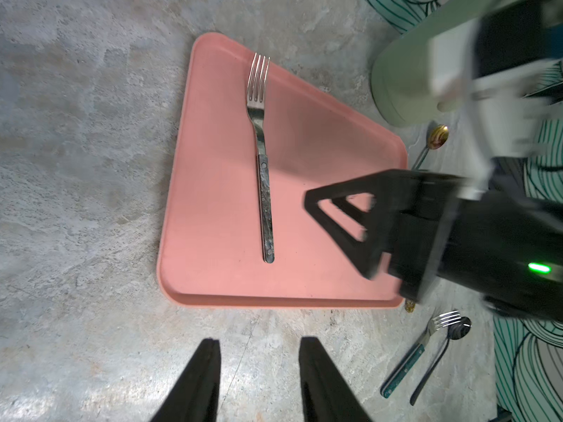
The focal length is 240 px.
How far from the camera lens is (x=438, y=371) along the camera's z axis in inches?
17.81

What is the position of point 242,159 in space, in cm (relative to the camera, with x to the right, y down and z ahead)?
(-4.4, -5.3, 26.0)

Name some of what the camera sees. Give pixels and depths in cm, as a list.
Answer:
- teal-handled fork (413,359): 39.8 cm
- black spoon (460,328): 48.5 cm
- gold spoon (437,137): 50.1 cm

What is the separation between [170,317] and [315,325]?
177mm

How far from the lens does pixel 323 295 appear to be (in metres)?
0.310

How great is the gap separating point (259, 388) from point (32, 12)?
0.375 meters

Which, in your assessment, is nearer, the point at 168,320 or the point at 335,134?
the point at 168,320

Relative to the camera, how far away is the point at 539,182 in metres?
0.645

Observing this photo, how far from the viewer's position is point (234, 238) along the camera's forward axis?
0.809ft

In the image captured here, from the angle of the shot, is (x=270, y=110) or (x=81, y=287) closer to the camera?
(x=81, y=287)

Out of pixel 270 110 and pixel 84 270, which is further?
pixel 270 110

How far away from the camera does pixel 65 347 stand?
0.539 feet

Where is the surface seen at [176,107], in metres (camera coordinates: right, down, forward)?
(-0.104, -0.096, 0.226)

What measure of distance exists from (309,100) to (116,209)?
0.871 ft

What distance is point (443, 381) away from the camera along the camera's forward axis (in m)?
0.457

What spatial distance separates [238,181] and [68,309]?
0.583ft

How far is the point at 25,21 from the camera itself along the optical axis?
166 millimetres

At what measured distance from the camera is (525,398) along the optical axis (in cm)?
59.8
